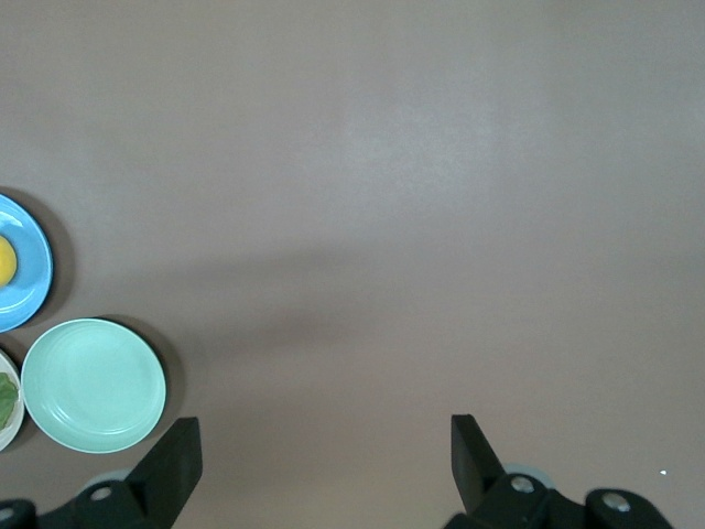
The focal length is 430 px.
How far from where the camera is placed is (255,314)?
59.7 centimetres

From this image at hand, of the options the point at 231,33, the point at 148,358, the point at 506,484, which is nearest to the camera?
the point at 506,484

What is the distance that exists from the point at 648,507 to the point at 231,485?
0.658 meters

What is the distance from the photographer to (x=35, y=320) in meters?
0.595

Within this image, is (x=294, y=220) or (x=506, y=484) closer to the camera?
(x=506, y=484)

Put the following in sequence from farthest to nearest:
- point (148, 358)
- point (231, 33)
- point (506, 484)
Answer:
point (148, 358), point (231, 33), point (506, 484)

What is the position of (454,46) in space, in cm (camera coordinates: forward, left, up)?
(54.3, -12.7, 28.1)

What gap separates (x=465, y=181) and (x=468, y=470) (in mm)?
490

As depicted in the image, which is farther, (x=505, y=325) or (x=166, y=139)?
(x=505, y=325)

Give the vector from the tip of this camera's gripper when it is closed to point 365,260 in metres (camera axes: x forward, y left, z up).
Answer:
(0.422, -0.024, 0.067)

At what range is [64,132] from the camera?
0.558 metres

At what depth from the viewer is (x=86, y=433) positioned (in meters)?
0.608

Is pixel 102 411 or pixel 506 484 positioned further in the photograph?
pixel 102 411

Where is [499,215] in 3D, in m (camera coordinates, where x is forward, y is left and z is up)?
(0.577, -0.195, 0.069)

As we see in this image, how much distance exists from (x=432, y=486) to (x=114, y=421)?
18.79 inches

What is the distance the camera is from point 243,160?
56.5cm

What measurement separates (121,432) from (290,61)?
0.567m

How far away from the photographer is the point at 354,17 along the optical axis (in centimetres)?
53.7

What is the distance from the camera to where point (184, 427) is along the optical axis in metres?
0.138

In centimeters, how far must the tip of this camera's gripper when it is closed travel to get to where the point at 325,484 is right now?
54.5

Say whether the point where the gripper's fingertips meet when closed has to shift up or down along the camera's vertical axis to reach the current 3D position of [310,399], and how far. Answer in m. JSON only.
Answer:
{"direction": "down", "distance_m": 0.133}

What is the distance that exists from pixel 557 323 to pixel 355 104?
0.412 m

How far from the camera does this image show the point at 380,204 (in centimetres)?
57.4

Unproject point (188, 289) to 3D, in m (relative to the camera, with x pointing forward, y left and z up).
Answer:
(0.591, 0.231, -0.032)

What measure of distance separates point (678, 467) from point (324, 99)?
74.3cm

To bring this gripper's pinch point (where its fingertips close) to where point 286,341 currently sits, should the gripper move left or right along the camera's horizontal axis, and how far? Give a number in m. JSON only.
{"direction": "left", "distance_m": 0.086}

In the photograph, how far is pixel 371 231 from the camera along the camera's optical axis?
1.901 ft
